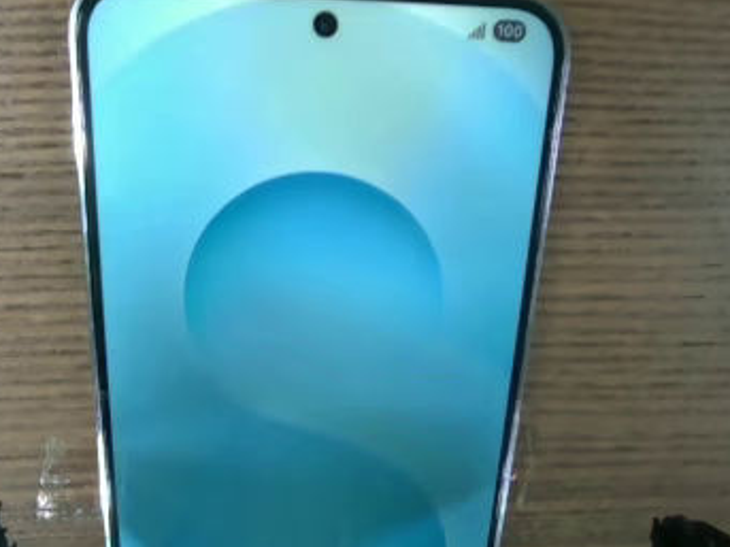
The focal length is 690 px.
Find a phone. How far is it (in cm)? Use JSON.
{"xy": [316, 124], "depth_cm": 10.4}
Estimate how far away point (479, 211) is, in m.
0.11
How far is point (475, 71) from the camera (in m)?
0.10
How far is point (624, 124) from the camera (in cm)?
11.4
